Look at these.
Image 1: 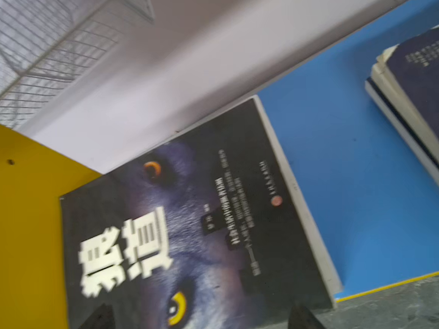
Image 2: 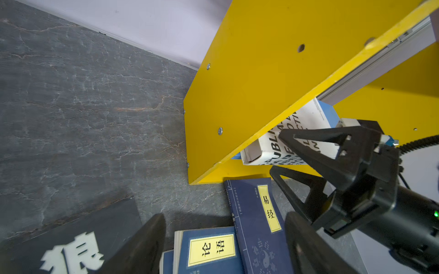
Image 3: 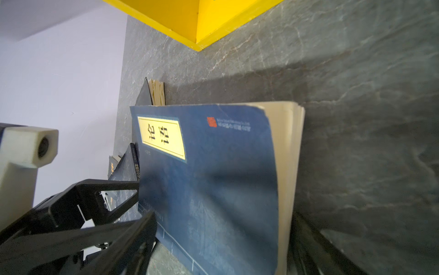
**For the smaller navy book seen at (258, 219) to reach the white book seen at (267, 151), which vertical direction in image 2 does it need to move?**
up

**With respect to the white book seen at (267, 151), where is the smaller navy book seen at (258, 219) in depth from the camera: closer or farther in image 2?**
farther

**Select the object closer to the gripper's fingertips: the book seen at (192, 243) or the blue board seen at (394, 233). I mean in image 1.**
book

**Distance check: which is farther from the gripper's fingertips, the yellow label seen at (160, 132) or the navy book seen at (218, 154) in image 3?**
yellow label

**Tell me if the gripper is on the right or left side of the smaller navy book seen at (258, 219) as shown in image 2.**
left

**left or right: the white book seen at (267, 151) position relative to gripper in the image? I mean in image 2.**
right

